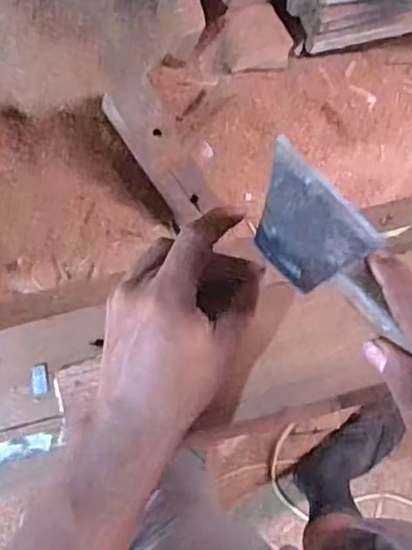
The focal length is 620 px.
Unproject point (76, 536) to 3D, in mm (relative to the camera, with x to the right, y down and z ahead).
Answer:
(-72, 146, 356)

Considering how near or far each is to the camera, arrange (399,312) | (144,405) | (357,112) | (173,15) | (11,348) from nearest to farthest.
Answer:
1. (399,312)
2. (144,405)
3. (11,348)
4. (173,15)
5. (357,112)

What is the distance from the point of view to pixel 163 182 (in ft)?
3.560

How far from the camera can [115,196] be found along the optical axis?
1.102 m

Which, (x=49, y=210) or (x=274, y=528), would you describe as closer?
(x=49, y=210)

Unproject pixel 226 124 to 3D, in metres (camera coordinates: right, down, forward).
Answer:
(0.039, -0.287, 1.166)

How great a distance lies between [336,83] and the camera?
1275 mm

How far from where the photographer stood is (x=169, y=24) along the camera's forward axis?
3.413ft

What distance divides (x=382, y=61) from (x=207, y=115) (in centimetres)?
43.3

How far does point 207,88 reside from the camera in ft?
3.724

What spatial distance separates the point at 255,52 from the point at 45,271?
1.794 feet

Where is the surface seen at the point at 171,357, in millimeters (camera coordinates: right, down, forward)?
(-20, 47, 364)

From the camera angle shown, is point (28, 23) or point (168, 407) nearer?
point (168, 407)

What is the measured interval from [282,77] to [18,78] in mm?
503

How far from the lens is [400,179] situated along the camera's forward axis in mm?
1344

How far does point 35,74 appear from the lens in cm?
109.2

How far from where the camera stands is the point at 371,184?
1.330 metres

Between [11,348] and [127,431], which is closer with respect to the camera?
[127,431]

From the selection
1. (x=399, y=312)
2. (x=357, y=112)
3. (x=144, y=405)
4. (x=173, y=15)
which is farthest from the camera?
(x=357, y=112)

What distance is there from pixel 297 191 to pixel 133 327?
4.97 inches

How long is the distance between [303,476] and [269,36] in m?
0.872

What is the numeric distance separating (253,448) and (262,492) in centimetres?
9.0

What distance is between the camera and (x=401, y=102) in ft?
4.366
